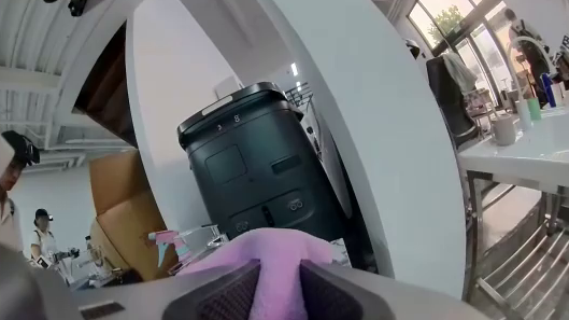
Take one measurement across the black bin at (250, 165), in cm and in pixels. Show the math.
True span ≈ 51.0 cm
Edges: (204, 203), (316, 154)
Span in the image = √((316 − 204)² + (203 − 154)²) = 122 px
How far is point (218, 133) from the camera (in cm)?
60.8
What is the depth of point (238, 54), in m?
3.63
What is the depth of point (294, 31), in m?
0.28
